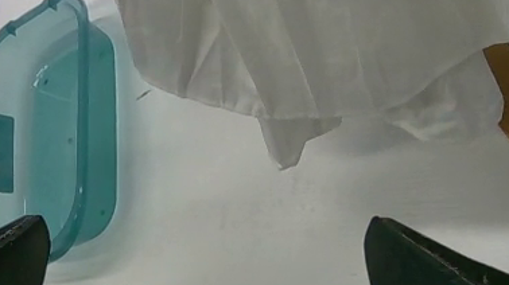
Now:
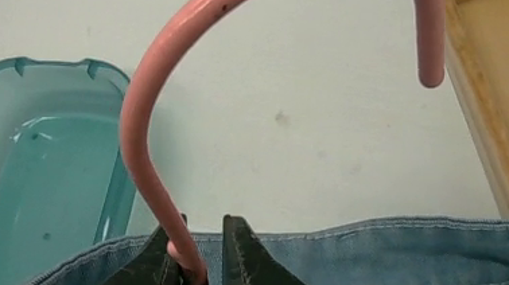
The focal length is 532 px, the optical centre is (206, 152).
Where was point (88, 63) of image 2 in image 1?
[47, 1]
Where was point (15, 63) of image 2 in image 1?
[8, 30]
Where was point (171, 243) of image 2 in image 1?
on the gripper
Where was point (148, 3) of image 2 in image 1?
out of view
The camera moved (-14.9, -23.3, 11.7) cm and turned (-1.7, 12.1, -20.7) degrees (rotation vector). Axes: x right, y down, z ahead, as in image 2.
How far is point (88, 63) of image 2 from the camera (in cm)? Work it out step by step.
In image 1: (47, 1)
Lens distortion: small
Without the rotation = (47, 1) rotated by (1.7, -12.1, 20.7) degrees = (-10, -101)
Disparity in y = -101 - 63 = -164 px
Pixels from centre = -101 - 152 = -253 px
Depth = (focal length * move down - pixels from centre * move ahead) / disparity = (532 * (-23.3) - (-253) * 11.7) / (-164) = (-12395.6 - (-2960.1)) / (-164) = -9435.5 / (-164) = 57.5 cm
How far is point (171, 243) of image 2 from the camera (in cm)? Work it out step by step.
In image 1: it moves with the camera, so can't triangulate
Depth ~ 11.5 cm
